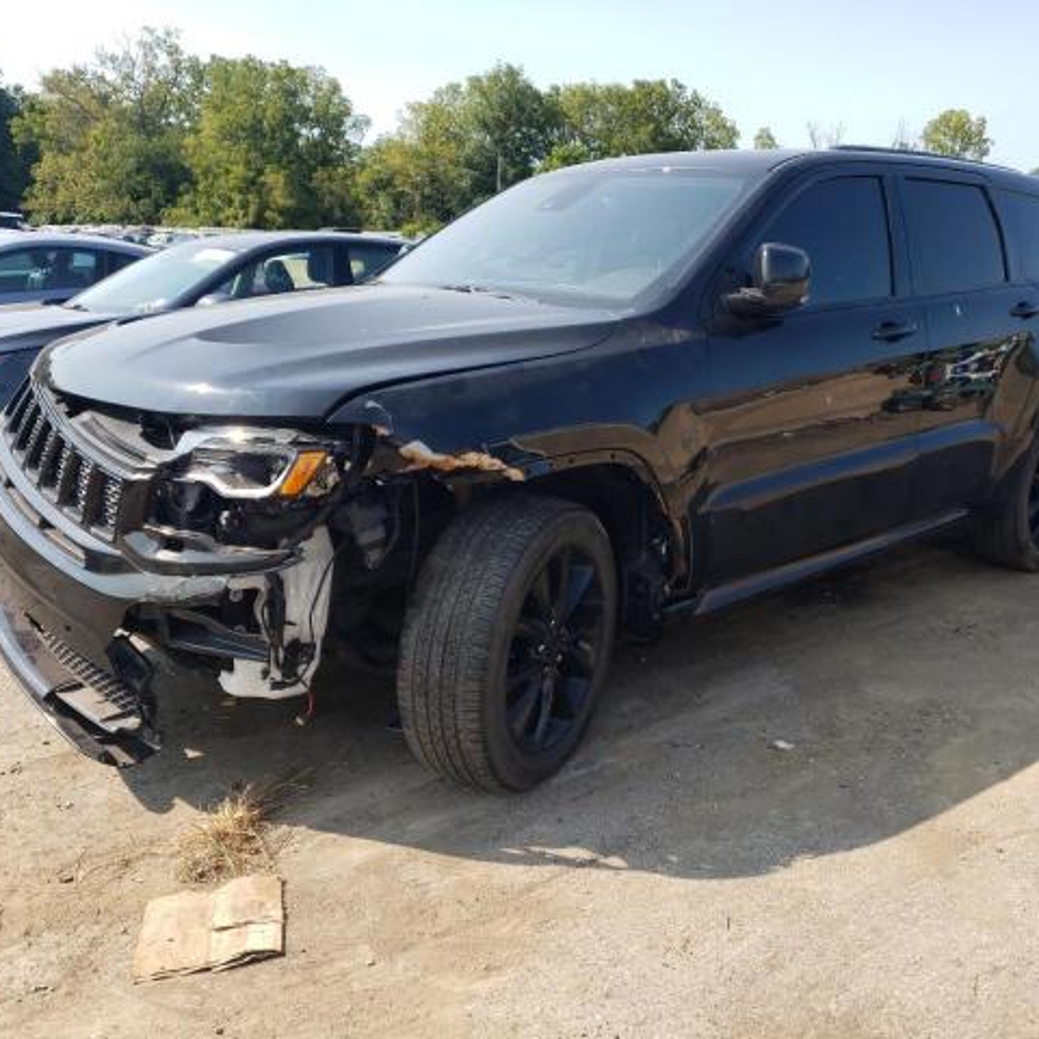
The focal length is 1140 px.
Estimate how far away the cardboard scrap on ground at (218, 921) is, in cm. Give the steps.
Endpoints: (136, 942), (285, 912)
Physical size ≈ 35.3 cm
Size in pixels = √((285 - 136)² + (942 - 912)²) = 152 px
Depth = focal length · physical size / size in pixels = 1140 · 35.3 / 152 = 264.8 cm
